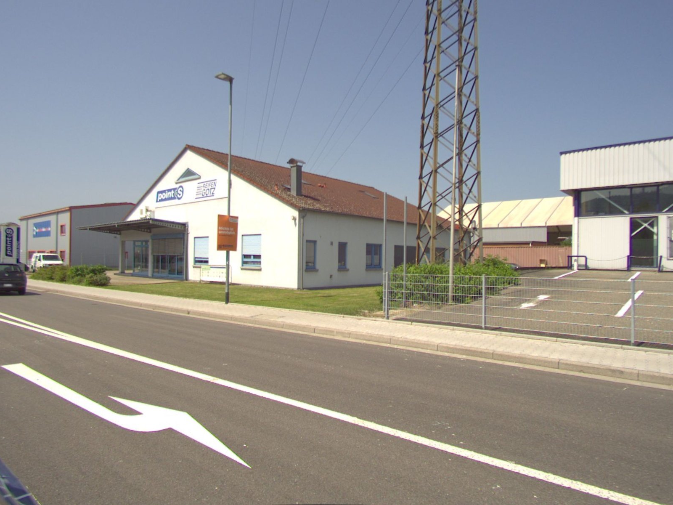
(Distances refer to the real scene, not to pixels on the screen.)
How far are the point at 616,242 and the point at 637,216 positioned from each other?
60.0 inches

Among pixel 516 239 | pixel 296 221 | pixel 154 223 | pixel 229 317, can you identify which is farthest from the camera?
pixel 516 239

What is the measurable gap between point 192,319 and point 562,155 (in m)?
22.1

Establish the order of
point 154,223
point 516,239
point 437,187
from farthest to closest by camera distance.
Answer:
point 516,239, point 154,223, point 437,187

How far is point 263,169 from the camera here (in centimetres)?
2941

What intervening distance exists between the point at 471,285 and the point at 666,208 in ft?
48.6

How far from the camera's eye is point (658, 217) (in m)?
21.9

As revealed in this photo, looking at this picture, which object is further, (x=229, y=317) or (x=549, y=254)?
(x=549, y=254)

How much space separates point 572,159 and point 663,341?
18.9 metres

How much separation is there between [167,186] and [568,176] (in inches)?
998

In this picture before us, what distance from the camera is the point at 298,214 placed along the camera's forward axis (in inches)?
816

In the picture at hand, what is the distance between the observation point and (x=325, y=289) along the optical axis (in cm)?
2212

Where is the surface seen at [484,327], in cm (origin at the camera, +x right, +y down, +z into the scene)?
(328, 163, 949)

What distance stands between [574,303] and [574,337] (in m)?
5.14

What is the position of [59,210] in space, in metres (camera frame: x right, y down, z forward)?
(-35.00, -5.12, 51.74)

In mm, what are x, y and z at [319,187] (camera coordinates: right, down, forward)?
(-1275, -4541, 30149)

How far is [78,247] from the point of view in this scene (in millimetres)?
50011

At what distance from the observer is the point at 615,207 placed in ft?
86.5

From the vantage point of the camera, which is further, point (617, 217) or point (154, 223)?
point (154, 223)

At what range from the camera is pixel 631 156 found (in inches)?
871

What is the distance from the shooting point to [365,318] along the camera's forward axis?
10.7 meters

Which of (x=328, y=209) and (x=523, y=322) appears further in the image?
(x=328, y=209)

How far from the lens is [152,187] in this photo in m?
30.2
